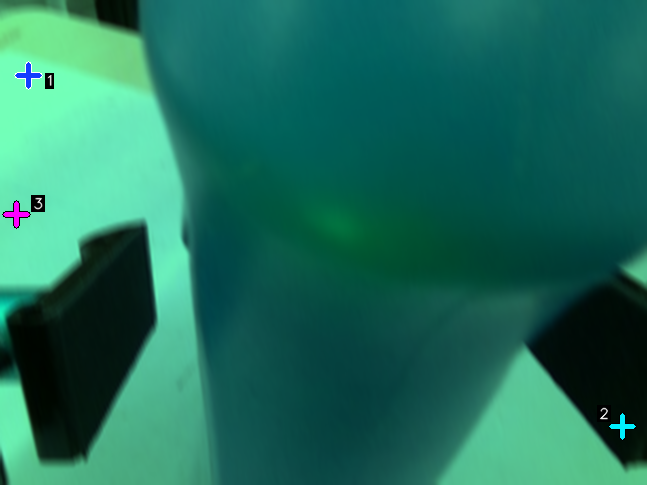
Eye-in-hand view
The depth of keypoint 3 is 22.6 cm.
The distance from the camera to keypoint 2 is 7.6 cm.
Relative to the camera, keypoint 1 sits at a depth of 32.1 cm.
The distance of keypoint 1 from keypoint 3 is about 15.6 cm.
